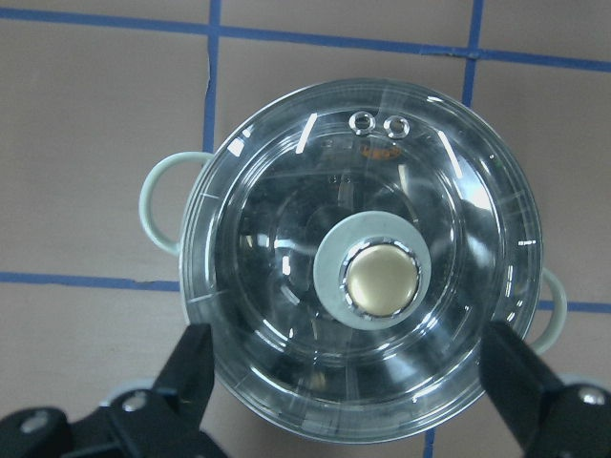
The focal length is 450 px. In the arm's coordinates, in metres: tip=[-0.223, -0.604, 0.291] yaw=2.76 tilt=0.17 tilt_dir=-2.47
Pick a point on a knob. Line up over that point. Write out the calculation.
Knob: pixel (382, 279)
Where the gripper would land: (323, 285)
Offset right in the picture ≈ 0.030 m
Offset up in the picture ≈ 0.007 m
Picture right, in the arm's axes = (cos(yaw), sin(yaw)) = (cos(2.76), sin(2.76)) = (-0.928, 0.372)
Picture up, in the arm's axes = (-sin(yaw), cos(yaw)) = (-0.372, -0.928)
Move = offset right * picture right + offset up * picture up = 0.030 * (-0.928, 0.372) + 0.007 * (-0.372, -0.928) = (-0.030, 0.005) m
Goal = tip + move = (-0.223, -0.604) + (-0.030, 0.005) = (-0.253, -0.599) m
Distance to move = sqrt((-0.030)^2 + 0.005^2) = 0.030 m
Lined up to begin with (within 0.02 m)? 0.030 >= 0.02, so no
